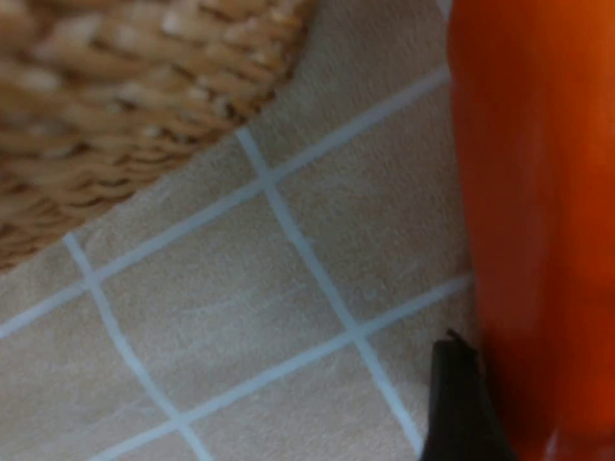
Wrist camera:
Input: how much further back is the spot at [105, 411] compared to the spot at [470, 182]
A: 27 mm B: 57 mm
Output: B
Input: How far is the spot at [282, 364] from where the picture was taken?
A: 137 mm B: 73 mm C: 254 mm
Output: A
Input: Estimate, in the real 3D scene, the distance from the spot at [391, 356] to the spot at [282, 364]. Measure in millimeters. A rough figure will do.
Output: 26 mm
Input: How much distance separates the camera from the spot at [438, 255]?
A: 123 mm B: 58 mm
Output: A
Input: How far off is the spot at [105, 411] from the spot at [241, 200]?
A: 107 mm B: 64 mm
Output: B
